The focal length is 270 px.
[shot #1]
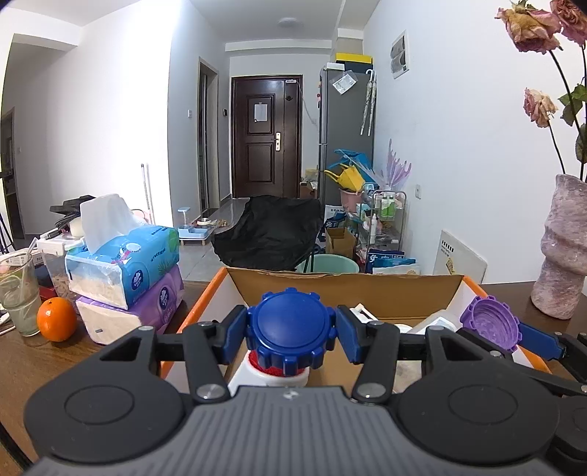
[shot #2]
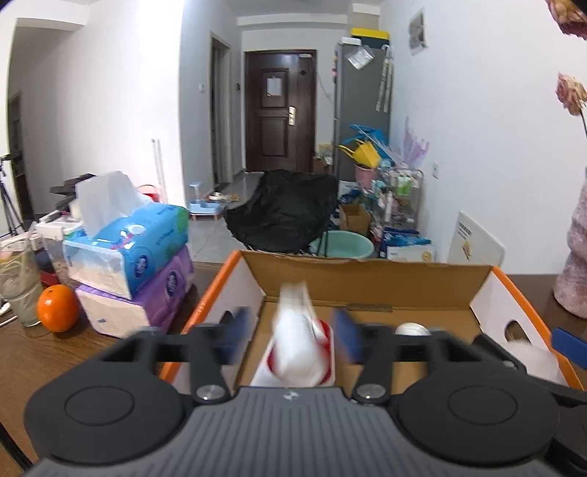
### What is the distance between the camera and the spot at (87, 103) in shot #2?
2.04 metres.

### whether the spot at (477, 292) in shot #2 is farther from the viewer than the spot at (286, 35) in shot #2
No.

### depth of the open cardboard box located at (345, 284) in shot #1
0.34 metres.

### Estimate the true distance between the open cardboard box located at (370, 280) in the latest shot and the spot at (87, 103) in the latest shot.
3.26 metres.

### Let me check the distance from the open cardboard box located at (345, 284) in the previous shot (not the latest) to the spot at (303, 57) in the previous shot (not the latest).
4.53 metres.

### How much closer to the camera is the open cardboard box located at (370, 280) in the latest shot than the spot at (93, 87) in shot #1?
1.65 metres.

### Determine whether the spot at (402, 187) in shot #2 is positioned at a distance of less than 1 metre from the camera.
No.

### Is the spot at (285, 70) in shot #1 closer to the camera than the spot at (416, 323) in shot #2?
No.

